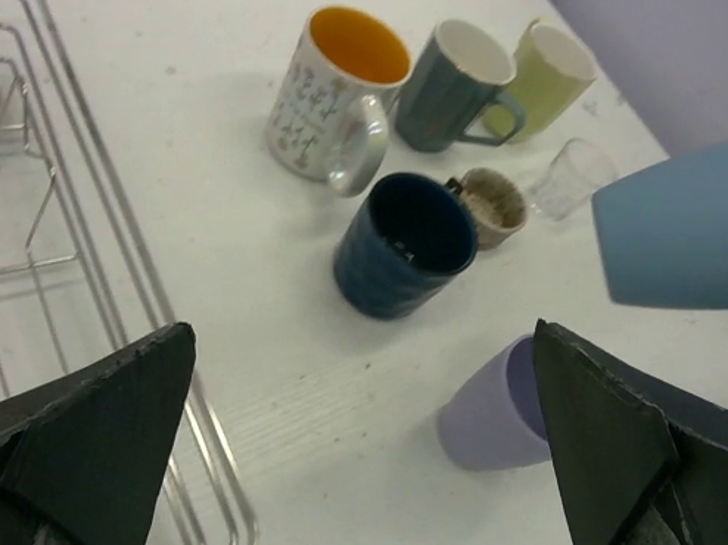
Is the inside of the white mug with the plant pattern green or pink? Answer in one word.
Orange
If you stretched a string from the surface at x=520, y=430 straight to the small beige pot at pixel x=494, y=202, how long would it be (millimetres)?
approximately 279 millimeters
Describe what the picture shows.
Several mugs and cups of different colours stand on a white surface beside a wire rack, with dark gripper fingers at the bottom corners.
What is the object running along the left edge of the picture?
A metal wire rack
